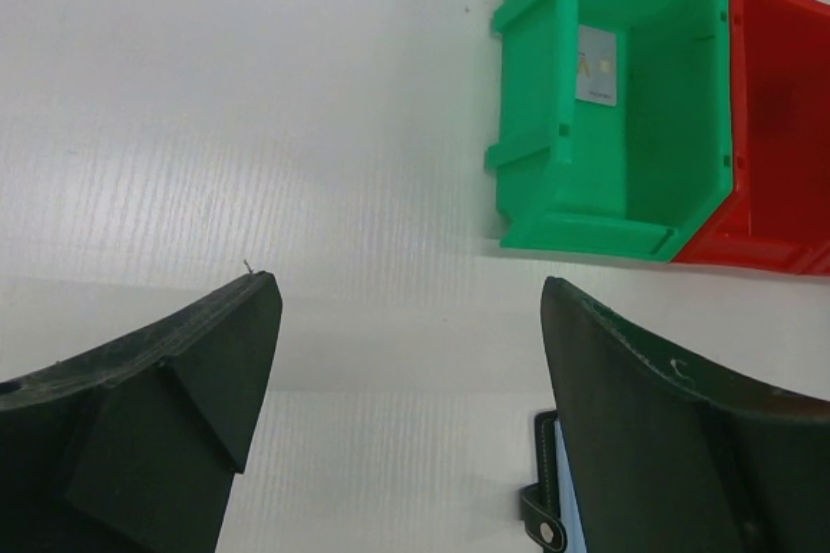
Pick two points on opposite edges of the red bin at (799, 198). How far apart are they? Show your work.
Real size: about 17.8 cm
Edges: (765, 268), (815, 1)
Apparent size = sqrt((815 - 765)^2 + (268 - 1)^2) = 272 px
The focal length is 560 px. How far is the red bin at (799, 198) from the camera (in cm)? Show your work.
Distance = focal length * real size / apparent size = 560 * 17.8 / 272 = 36.6 cm
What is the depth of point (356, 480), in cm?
29.7
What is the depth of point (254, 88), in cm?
29.9
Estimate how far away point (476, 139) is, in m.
0.344
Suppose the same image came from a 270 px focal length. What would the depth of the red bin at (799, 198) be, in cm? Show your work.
Distance = focal length * real size / apparent size = 270 * 17.8 / 272 = 17.7 cm
